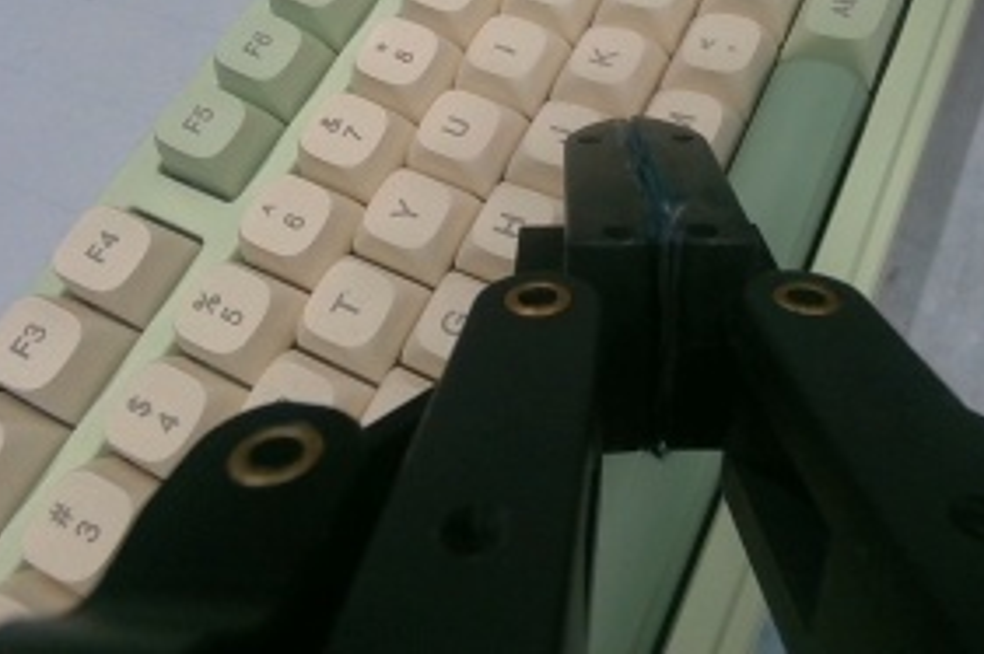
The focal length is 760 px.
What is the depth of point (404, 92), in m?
0.143
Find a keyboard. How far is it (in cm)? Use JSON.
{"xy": [372, 131], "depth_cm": 13.9}
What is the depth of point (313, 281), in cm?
13.1
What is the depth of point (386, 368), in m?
0.125
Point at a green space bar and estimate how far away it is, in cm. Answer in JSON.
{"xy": [793, 131], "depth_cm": 13.0}
